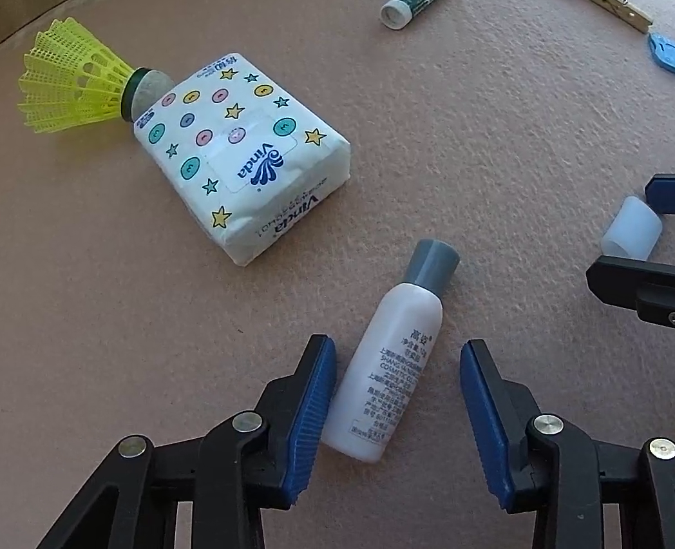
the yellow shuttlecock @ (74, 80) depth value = 13.4 cm
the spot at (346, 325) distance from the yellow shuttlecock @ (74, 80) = 16.0 cm
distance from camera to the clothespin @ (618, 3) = 16.9 cm
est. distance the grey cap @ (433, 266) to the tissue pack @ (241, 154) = 7.2 cm
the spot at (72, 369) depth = 13.5 cm
